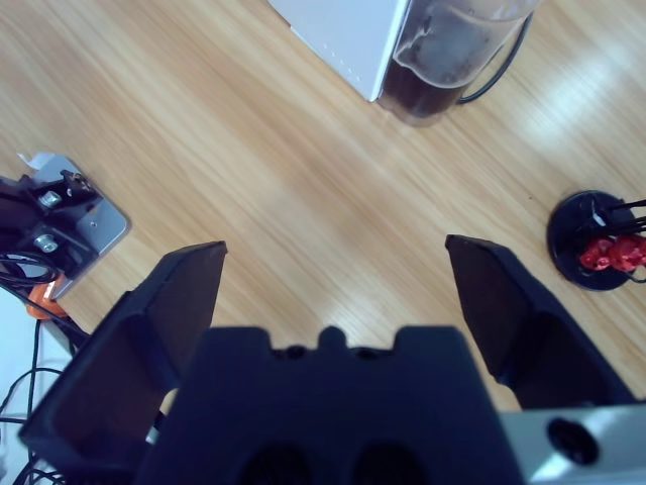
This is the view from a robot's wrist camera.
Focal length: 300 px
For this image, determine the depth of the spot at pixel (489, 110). 341 millimeters.
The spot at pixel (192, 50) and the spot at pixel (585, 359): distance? 424 millimeters.
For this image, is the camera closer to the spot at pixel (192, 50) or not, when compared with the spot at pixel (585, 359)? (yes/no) No.
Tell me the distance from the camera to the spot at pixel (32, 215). 259 millimeters.
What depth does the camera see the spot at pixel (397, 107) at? 326 millimeters.
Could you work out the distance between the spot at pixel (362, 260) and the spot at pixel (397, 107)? 170 millimeters.
